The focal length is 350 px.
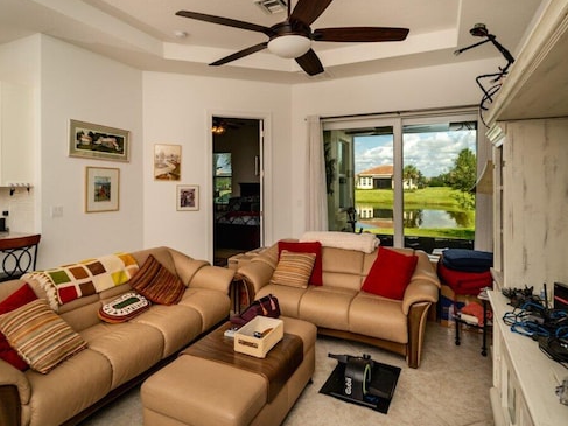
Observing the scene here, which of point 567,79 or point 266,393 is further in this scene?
point 266,393

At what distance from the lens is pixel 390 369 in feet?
9.02

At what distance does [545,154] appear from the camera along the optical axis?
1868 millimetres

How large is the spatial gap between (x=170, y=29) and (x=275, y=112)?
191 centimetres

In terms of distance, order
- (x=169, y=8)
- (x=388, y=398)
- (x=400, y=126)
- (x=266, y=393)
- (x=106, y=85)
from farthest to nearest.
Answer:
(x=400, y=126) > (x=106, y=85) > (x=169, y=8) > (x=388, y=398) > (x=266, y=393)

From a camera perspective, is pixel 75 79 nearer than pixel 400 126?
Yes

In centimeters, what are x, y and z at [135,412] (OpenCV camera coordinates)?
(-98, 131, 224)

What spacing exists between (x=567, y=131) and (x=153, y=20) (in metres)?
3.71

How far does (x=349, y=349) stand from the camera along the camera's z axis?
326 cm

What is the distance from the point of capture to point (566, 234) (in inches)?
73.0

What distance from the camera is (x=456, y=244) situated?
4.73 m

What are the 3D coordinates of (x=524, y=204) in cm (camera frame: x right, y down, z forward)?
(124, -4, 191)

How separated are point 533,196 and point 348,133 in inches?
142

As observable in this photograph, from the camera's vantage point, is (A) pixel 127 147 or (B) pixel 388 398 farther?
(A) pixel 127 147

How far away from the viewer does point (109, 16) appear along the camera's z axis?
3.50 m

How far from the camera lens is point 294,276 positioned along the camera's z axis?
3.65 meters

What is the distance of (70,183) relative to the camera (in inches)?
147

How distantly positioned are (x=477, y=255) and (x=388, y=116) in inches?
86.1

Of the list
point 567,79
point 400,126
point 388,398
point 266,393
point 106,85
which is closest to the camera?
point 567,79

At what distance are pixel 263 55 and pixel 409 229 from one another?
121 inches

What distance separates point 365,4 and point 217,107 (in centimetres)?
239

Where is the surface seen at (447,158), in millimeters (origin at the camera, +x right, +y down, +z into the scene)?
(2120, -720, 4719)

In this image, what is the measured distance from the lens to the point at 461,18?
10.5 ft
